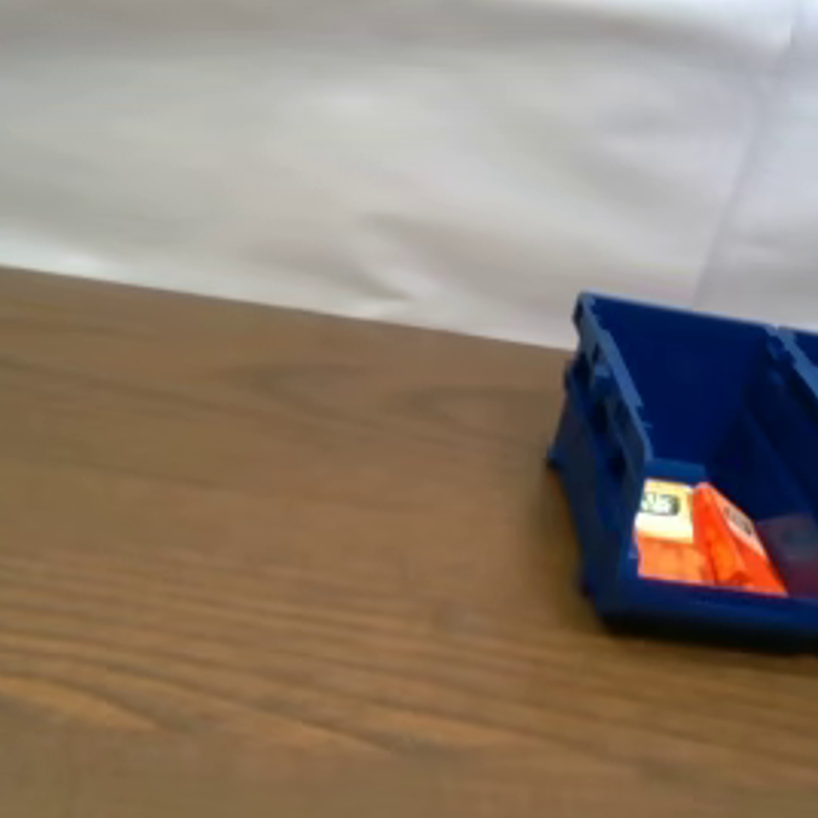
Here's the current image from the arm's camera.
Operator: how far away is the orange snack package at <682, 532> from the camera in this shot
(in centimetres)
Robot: 39.9
